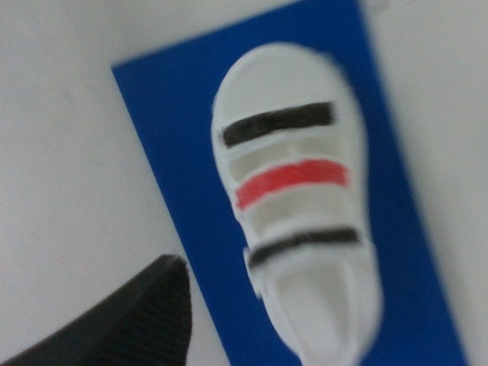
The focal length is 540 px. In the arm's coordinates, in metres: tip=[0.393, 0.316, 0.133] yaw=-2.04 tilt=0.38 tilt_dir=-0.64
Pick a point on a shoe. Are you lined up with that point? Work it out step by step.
Shoe: pixel (294, 204)
Spot straight below the gripper: (326, 250)
Offset right in the picture ~ -0.011 m
Offset up in the picture ~ 0.016 m
Picture right, in the arm's axes = (cos(yaw), sin(yaw)) = (cos(-2.04), sin(-2.04)) = (-0.452, -0.892)
Picture up, in the arm's axes = (-sin(yaw), cos(yaw)) = (0.892, -0.452)
Move = offset right * picture right + offset up * picture up = -0.011 * (-0.452, -0.892) + 0.016 * (0.892, -0.452) = (0.019, 0.003) m
Goal = tip + move = (0.393, 0.316) + (0.019, 0.003) = (0.412, 0.319) m
Length of the move = sqrt(0.019**2 + 0.003**2) = 0.019 m
Lined up (within 0.02 m)? 0.019 < 0.02, so yes
